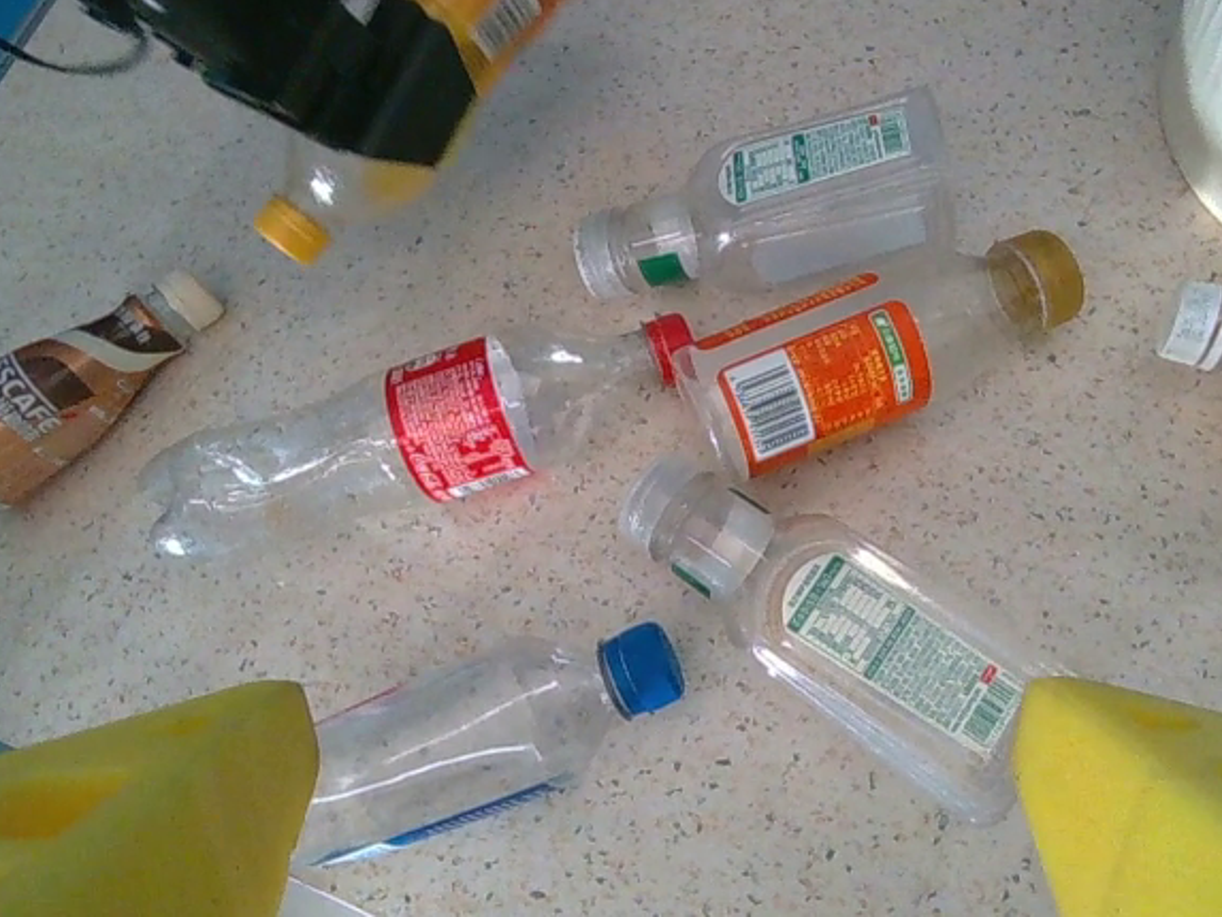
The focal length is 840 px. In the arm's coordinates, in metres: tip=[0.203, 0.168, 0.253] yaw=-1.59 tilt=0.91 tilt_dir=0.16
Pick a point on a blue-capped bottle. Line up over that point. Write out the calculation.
Blue-capped bottle: pixel (497, 726)
Spot straight below the gripper: (806, 773)
Error right in the image ≈ -0.103 m
Error up in the image ≈ 0.015 m
Image right, in the arm's axes = (cos(yaw), sin(yaw)) = (cos(-1.59), sin(-1.59)) = (-0.019, -1.000)
Image up, in the arm's axes = (-sin(yaw), cos(yaw)) = (1.000, -0.019)
Move = error right × image right + error up × image up = -0.103 × (-0.019, -1.000) + 0.015 × (1.000, -0.019) = (0.017, 0.103) m
Goal = tip + move = (0.203, 0.168) + (0.017, 0.103) = (0.220, 0.271) m
Length of the move = √(0.017² + 0.103²) = 0.104 m
Lined up before the move (within 0.02 m)? 0.104 ≥ 0.02, so no
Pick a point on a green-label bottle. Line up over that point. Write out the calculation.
Green-label bottle: pixel (881, 662)
Spot straight below the gripper: (806, 773)
Error right in the image ≈ 0.029 m
Error up in the image ≈ 0.032 m
Image right, in the arm's axes = (cos(yaw), sin(yaw)) = (cos(-1.59), sin(-1.59)) = (-0.019, -1.000)
Image up, in the arm's axes = (-sin(yaw), cos(yaw)) = (1.000, -0.019)
Move = error right × image right + error up × image up = 0.029 × (-0.019, -1.000) + 0.032 × (1.000, -0.019) = (0.031, -0.030) m
Goal = tip + move = (0.203, 0.168) + (0.031, -0.030) = (0.234, 0.138) m
Length of the move = √(0.031² + (-0.030)²) = 0.043 m
Lined up before the move (within 0.02 m)? 0.043 ≥ 0.02, so no
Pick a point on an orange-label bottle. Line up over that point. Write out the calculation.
Orange-label bottle: pixel (817, 384)
Spot straight below the gripper: (806, 773)
Error right in the image ≈ 0.019 m
Error up in the image ≈ 0.128 m
Image right, in the arm's axes = (cos(yaw), sin(yaw)) = (cos(-1.59), sin(-1.59)) = (-0.019, -1.000)
Image up, in the arm's axes = (-sin(yaw), cos(yaw)) = (1.000, -0.019)
Move = error right × image right + error up × image up = 0.019 × (-0.019, -1.000) + 0.128 × (1.000, -0.019) = (0.128, -0.021) m
Goal = tip + move = (0.203, 0.168) + (0.128, -0.021) = (0.331, 0.147) m
Length of the move = √(0.128² + (-0.021)²) = 0.130 m
Lined up before the move (within 0.02 m)? 0.130 ≥ 0.02, so no
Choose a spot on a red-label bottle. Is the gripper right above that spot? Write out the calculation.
Red-label bottle: pixel (453, 438)
Spot straight below the gripper: (806, 773)
Error right in the image ≈ -0.127 m
Error up in the image ≈ 0.125 m
Image right, in the arm's axes = (cos(yaw), sin(yaw)) = (cos(-1.59), sin(-1.59)) = (-0.019, -1.000)
Image up, in the arm's axes = (-sin(yaw), cos(yaw)) = (1.000, -0.019)
Move = error right × image right + error up × image up = -0.127 × (-0.019, -1.000) + 0.125 × (1.000, -0.019) = (0.127, 0.125) m
Goal = tip + move = (0.203, 0.168) + (0.127, 0.125) = (0.330, 0.293) m
Length of the move = √(0.127² + 0.125²) = 0.178 m
Lined up (within 0.02 m)? 0.178 ≥ 0.02, so no
